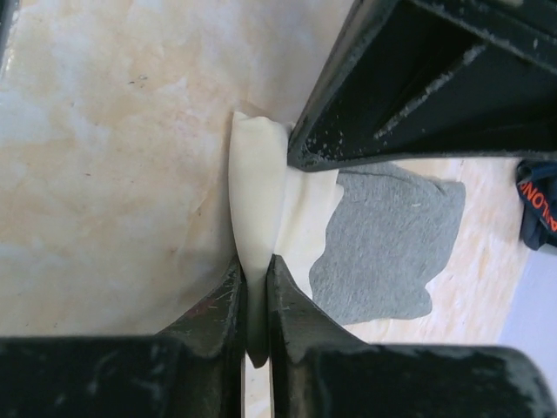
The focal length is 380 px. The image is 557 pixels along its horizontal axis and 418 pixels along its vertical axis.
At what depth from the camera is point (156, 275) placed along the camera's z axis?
0.127m

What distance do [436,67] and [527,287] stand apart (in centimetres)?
66.6

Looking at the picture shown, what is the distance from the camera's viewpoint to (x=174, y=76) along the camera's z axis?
113mm

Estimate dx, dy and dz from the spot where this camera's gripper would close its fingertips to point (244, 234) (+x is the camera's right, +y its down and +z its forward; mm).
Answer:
(-5, -12, -14)

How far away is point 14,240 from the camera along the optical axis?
0.310 feet

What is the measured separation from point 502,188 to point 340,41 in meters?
0.357

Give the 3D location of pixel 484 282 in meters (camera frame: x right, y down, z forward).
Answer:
(0.241, 0.086, 0.443)

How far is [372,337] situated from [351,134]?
0.184 m

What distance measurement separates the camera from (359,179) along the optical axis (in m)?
0.184

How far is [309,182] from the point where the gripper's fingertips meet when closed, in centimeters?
3.9

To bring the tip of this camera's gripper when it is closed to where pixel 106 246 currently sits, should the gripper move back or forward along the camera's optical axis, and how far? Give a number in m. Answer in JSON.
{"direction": "back", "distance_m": 0.037}

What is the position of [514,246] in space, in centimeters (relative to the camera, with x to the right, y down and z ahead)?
(31.9, 5.0, 51.0)

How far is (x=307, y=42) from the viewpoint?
14.7 centimetres

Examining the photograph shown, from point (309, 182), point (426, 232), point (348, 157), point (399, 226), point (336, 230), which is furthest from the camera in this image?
point (426, 232)

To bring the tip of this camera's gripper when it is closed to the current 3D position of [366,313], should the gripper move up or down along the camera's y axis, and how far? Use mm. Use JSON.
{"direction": "down", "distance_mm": 44}

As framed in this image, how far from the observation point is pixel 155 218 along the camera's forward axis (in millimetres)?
121

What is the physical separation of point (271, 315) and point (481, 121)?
7.9cm

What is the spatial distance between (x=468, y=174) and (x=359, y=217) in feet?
0.540

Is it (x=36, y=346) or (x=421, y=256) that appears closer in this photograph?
(x=36, y=346)

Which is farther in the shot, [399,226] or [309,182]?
[399,226]

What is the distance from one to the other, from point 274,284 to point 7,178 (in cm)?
7.4

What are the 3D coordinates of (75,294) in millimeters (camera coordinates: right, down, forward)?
(-60, 25, 109)

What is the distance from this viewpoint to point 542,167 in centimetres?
39.5

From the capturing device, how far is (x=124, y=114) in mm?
106

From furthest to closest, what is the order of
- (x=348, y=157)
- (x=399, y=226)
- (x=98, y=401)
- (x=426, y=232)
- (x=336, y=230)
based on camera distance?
(x=426, y=232) → (x=399, y=226) → (x=336, y=230) → (x=348, y=157) → (x=98, y=401)

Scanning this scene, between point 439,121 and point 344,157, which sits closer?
point 439,121

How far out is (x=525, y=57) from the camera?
0.076 meters
